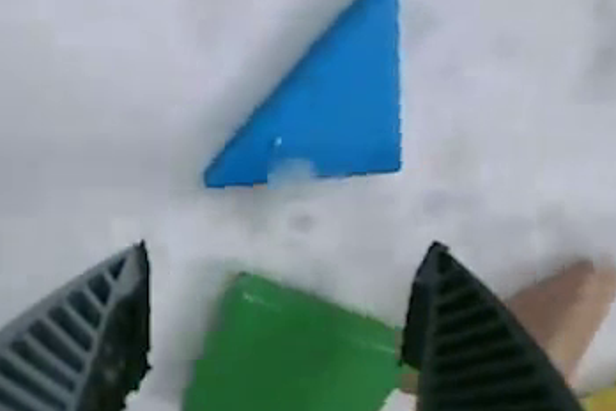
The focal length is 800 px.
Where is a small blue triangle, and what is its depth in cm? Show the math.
Pixel: (328, 107)
Edges: (290, 70), (401, 167)
Apparent span = sqrt((401 - 290)**2 + (167 - 70)**2) = 147 px
Actual span ~ 2.5 cm
Distance = focal length * actual span / apparent span = 800 * 2.5 / 147 = 13.6 cm
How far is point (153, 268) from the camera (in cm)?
14.9
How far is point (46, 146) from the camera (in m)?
0.140
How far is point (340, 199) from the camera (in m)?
0.143
